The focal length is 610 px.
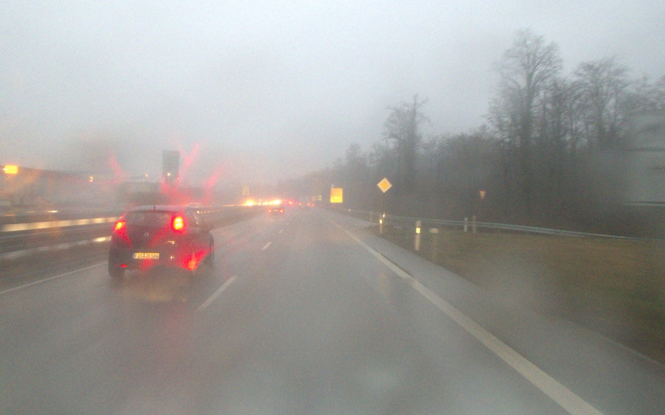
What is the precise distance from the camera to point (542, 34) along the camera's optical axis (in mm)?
10272

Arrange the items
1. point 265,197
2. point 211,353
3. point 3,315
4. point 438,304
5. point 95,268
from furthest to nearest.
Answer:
point 265,197, point 95,268, point 438,304, point 3,315, point 211,353

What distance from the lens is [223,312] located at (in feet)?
28.2

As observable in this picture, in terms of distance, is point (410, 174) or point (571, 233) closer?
point (571, 233)

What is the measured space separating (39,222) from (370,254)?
21.0 metres

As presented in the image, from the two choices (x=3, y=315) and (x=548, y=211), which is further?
(x=548, y=211)

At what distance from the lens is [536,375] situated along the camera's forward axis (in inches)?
227

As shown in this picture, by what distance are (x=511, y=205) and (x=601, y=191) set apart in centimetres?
145

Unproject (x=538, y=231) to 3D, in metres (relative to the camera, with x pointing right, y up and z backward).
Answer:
(3.57, -0.39, -10.60)

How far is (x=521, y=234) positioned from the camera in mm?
10563

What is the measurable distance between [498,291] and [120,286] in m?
6.71

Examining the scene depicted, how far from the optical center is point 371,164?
109 ft

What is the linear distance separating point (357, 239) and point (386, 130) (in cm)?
584

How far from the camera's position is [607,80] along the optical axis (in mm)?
10046

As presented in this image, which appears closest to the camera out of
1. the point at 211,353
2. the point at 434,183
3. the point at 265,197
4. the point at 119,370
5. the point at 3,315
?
the point at 119,370

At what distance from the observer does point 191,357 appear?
236 inches

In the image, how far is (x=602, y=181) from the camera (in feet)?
39.9

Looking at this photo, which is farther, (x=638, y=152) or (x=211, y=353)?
(x=638, y=152)

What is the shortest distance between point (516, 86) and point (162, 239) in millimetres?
6660

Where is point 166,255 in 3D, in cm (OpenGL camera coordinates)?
(-290, -80, -1060)

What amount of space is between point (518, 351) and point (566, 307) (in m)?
3.57

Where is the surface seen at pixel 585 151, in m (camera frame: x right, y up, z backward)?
(4.26, 0.90, -10.24)

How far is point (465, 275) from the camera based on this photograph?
44.3 feet
